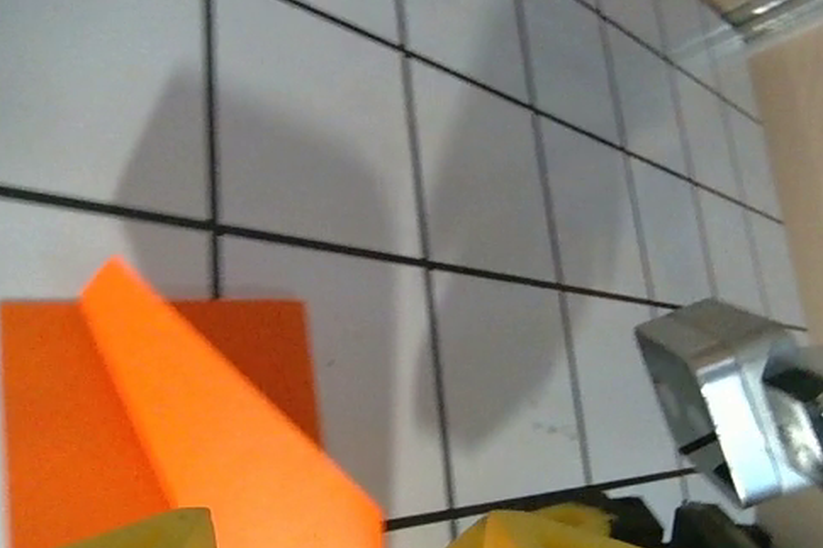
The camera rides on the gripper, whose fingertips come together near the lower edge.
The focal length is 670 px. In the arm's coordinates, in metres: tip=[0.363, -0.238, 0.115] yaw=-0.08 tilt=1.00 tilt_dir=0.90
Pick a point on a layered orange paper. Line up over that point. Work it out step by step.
Layered orange paper: pixel (134, 421)
Spot straight below the gripper: (73, 531)
Offset right in the picture: about 0.013 m
Offset up in the picture: about 0.028 m
Picture right, in the arm's axes = (cos(yaw), sin(yaw)) = (cos(-0.08), sin(-0.08)) = (0.997, -0.080)
Picture up, in the arm's axes = (-sin(yaw), cos(yaw)) = (0.080, 0.997)
Move = offset right * picture right + offset up * picture up = 0.013 * (0.997, -0.080) + 0.028 * (0.080, 0.997) = (0.015, 0.027) m
Goal = tip + move = (0.363, -0.238) + (0.015, 0.027) = (0.378, -0.211) m
Length of the move = sqrt(0.015^2 + 0.027^2) = 0.031 m
Lined up before the move (within 0.02 m)? 0.031 >= 0.02, so no
